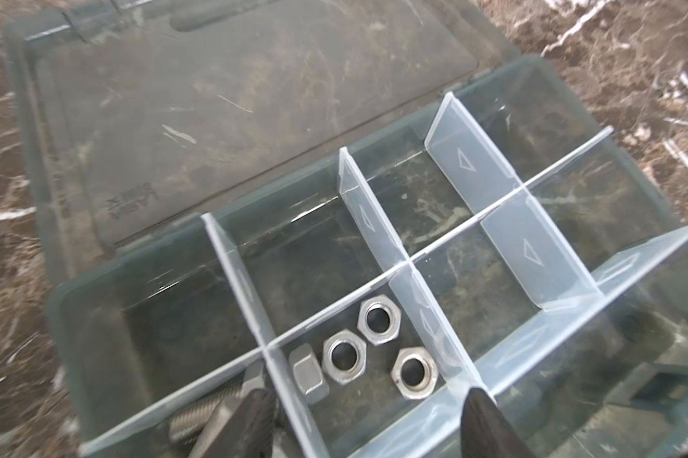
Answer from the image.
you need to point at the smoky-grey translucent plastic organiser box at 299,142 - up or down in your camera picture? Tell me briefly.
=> Up.
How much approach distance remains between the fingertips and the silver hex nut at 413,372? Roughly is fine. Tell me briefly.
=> About 3 inches.
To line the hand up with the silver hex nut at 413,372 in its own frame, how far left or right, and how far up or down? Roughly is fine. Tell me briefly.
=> Go 1 inch to the right and 3 inches down.
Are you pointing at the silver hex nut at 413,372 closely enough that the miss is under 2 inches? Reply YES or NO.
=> NO
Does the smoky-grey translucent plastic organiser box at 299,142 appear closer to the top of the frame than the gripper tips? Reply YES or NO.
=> YES.
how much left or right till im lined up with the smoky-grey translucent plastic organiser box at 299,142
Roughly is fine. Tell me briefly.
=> My estimate is 2 inches to the left.
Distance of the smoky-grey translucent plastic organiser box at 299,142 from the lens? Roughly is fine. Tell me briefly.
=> About 10 inches.
